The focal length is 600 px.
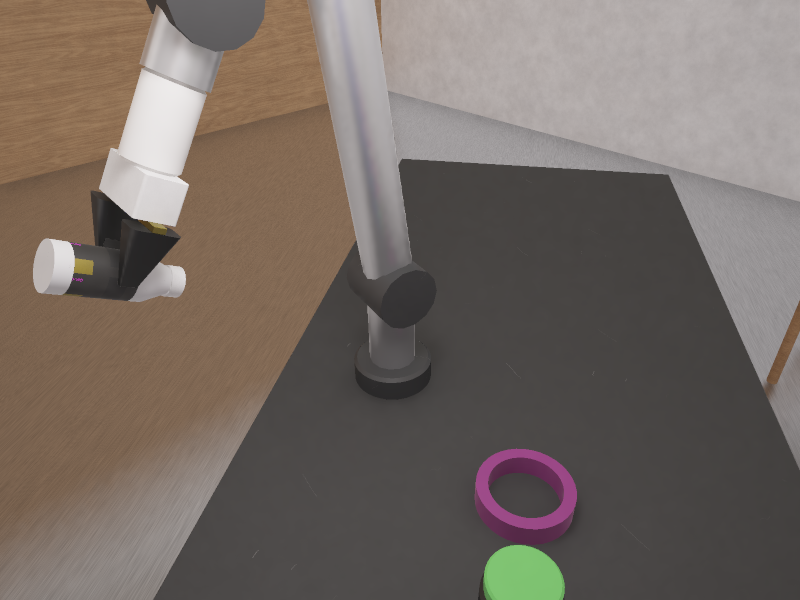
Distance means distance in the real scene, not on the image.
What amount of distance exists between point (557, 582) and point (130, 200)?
0.44 metres

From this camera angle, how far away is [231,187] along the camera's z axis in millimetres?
2962

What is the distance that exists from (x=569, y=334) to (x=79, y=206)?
2639 millimetres

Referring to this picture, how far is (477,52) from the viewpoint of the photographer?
3.73 m

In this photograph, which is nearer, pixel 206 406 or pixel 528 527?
pixel 528 527

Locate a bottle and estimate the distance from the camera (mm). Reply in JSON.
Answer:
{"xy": [97, 273], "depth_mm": 502}

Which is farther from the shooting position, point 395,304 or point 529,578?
point 395,304

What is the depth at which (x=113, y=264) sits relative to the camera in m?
0.51

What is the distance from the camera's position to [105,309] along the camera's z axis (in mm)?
2076

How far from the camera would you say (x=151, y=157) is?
48.8cm

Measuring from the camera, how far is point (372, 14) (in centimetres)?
52.5

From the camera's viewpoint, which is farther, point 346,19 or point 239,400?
point 239,400

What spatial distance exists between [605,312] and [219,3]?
0.68m

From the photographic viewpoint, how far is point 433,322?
89.4cm

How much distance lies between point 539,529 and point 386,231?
33.2cm

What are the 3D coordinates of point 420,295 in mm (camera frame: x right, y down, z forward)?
(24, -5, 692)

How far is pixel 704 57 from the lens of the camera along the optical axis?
110.21 inches

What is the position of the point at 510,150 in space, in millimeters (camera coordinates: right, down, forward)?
(615, -832, 3352)
